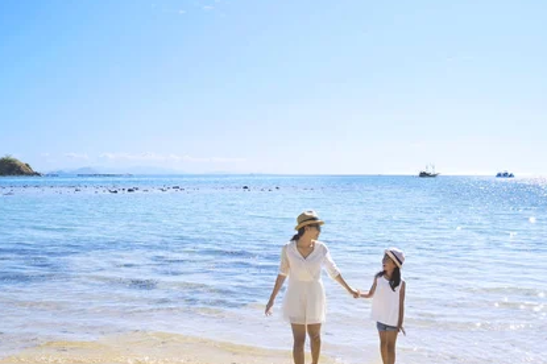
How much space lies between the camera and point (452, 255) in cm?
1772

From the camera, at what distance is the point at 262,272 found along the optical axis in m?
15.1

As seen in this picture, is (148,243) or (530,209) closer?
(148,243)

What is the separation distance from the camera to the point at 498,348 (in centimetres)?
794

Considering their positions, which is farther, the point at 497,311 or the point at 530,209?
the point at 530,209

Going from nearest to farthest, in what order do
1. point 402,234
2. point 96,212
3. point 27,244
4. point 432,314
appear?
point 432,314, point 27,244, point 402,234, point 96,212

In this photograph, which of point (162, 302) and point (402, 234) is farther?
point (402, 234)

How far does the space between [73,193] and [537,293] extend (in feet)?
246

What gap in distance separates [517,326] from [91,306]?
9576 millimetres

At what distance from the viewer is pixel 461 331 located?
8869 mm

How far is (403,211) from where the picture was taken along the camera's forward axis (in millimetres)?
42904

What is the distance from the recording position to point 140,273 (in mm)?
14782

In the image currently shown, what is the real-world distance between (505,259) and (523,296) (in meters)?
5.98

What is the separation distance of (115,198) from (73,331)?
57.1 m

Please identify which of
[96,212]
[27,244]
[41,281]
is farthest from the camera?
[96,212]

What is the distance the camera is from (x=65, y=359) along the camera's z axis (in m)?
7.70

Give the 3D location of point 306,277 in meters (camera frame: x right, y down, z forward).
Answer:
(0.46, 1.33, 6.28)

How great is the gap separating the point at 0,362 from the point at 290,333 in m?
4.99

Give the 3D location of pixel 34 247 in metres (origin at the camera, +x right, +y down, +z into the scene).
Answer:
(-10.32, 2.87, 20.53)

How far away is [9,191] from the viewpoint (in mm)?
74044

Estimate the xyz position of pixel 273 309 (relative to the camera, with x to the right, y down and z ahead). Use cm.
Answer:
(1, 295, 1048)

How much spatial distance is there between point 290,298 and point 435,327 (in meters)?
4.41

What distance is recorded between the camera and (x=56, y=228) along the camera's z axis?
90.6 ft
